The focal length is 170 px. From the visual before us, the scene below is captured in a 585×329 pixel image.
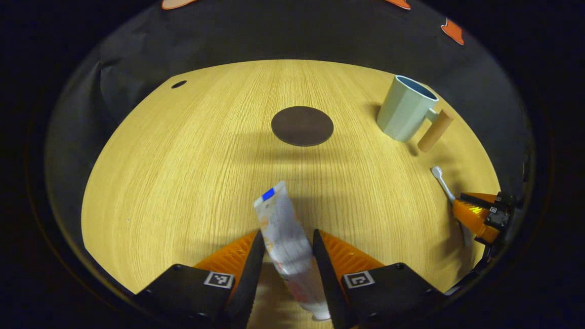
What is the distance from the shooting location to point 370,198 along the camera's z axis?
175 millimetres

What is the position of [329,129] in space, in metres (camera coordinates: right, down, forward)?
(0.056, -0.061, 0.239)

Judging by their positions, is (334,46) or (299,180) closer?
(299,180)

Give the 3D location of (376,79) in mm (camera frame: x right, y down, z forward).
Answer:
(260, -294, 384)

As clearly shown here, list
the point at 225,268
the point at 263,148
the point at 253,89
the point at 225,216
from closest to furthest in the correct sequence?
the point at 225,268 < the point at 225,216 < the point at 263,148 < the point at 253,89

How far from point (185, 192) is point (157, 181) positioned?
65 millimetres

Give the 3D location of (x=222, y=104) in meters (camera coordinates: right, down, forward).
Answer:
(-0.138, -0.138, 0.282)

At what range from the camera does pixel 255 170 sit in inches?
7.63

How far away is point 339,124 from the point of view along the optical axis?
24.9 cm

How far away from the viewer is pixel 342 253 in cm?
9.7

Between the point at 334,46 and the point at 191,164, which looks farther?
the point at 334,46

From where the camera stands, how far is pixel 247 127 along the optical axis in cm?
24.0

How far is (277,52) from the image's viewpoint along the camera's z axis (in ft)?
1.35

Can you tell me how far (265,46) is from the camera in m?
0.38

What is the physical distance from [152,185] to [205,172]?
0.10 m

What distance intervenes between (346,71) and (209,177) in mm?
492

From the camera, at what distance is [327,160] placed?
0.21m

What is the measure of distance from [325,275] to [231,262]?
63 millimetres

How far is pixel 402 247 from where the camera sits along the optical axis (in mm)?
137

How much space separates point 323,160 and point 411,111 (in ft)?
0.54

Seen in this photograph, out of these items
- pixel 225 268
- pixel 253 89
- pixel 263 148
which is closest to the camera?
pixel 225 268

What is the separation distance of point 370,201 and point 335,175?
0.188 ft
